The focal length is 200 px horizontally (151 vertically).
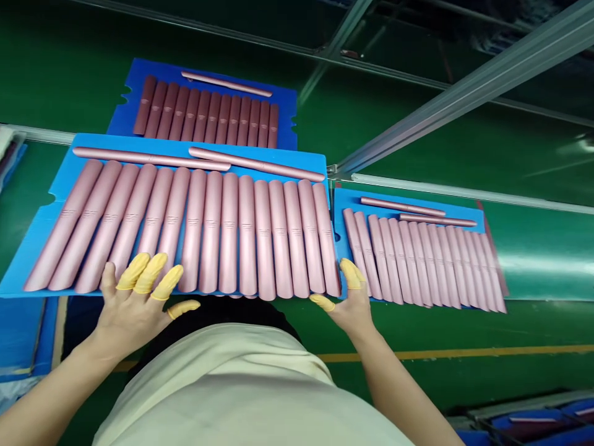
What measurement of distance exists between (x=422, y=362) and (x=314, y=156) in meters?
2.089

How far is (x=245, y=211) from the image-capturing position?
13.11 inches

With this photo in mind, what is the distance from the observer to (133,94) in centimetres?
39.3

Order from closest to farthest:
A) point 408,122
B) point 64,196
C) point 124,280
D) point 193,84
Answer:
point 124,280 → point 64,196 → point 408,122 → point 193,84

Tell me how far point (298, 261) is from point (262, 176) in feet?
0.711

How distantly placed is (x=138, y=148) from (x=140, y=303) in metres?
0.325

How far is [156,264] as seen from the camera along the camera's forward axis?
0.192m

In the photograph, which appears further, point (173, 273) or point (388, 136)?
point (388, 136)

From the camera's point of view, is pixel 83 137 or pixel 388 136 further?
pixel 388 136

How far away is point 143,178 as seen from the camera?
0.913ft

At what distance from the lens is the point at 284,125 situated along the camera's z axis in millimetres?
571

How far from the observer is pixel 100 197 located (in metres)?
0.236

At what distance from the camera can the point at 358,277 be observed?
0.356 meters

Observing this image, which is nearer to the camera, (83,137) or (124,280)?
(124,280)

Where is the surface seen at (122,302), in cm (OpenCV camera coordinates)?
(-19.1, 11.9, 17.7)

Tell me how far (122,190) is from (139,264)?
0.185 m

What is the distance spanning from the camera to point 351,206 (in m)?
0.571

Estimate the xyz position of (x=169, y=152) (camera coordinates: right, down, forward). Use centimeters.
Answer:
(-22.1, -16.7, 29.7)

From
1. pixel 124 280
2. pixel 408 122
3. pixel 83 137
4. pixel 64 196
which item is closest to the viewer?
pixel 124 280

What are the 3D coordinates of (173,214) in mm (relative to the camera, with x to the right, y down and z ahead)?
(-199, -17, 280)

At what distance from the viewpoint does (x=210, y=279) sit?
0.889 ft

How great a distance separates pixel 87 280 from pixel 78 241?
7.5cm

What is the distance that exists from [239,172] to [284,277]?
0.258 m
